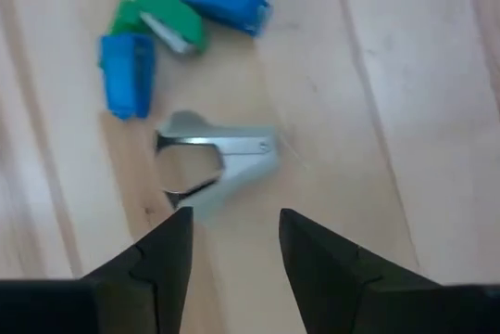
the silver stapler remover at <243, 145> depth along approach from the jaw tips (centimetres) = 3.0
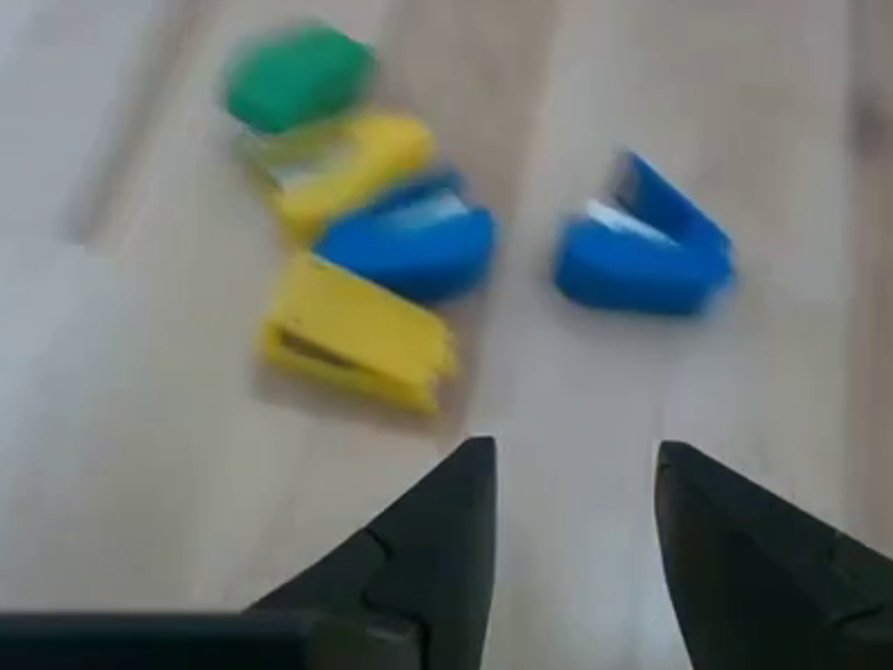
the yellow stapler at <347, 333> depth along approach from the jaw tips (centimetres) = 4.1
